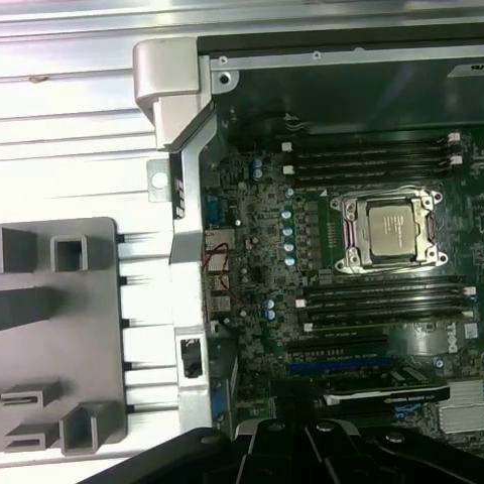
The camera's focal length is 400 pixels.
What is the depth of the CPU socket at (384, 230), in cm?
36.0
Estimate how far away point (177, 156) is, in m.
0.225
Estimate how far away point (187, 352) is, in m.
0.205
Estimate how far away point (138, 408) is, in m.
0.370
